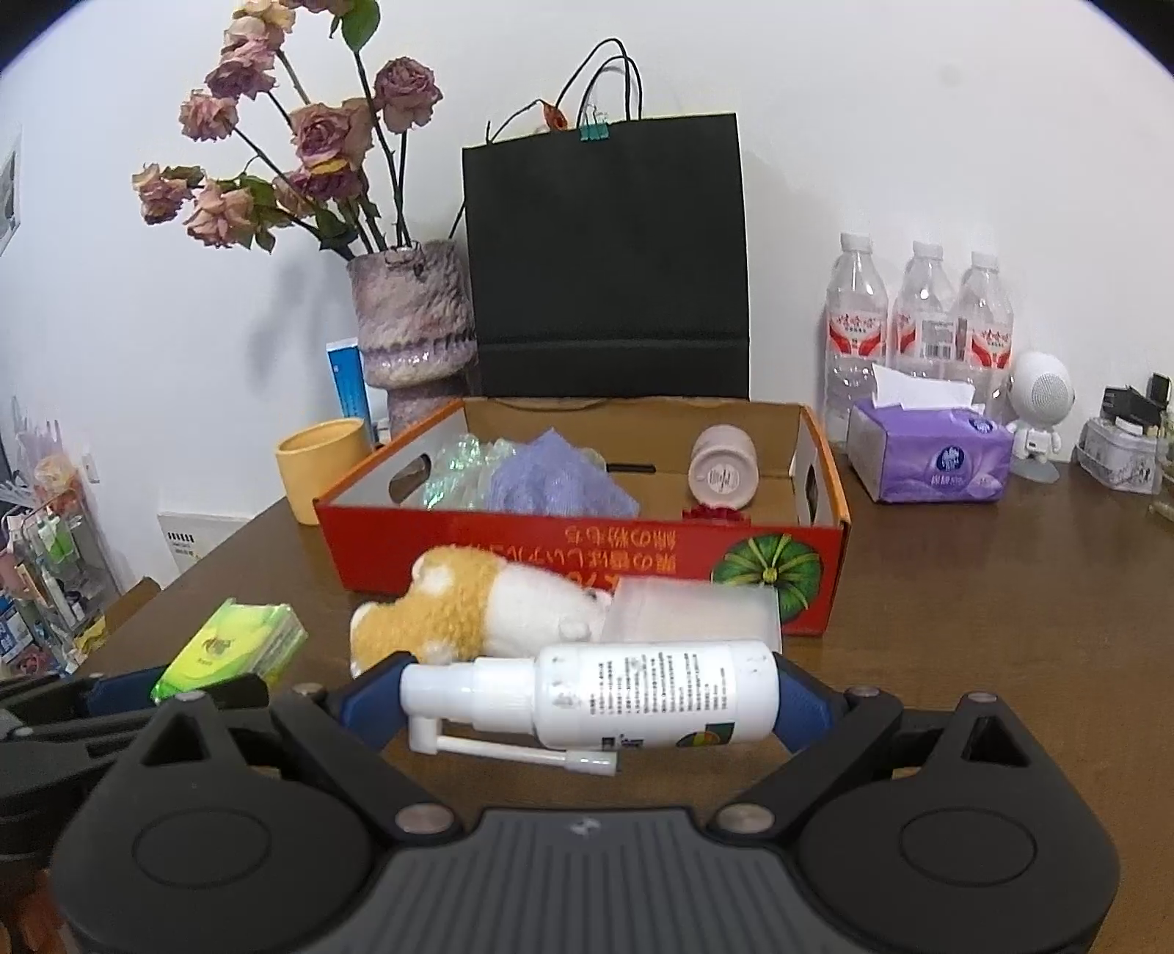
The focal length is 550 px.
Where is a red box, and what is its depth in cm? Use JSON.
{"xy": [792, 541], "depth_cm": 26.2}
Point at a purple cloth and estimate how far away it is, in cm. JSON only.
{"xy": [548, 478], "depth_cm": 38.9}
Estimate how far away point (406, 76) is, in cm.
33.1
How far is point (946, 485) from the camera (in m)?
0.396
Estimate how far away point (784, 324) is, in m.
0.524
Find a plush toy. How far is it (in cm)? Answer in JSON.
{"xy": [470, 604], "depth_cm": 27.0}
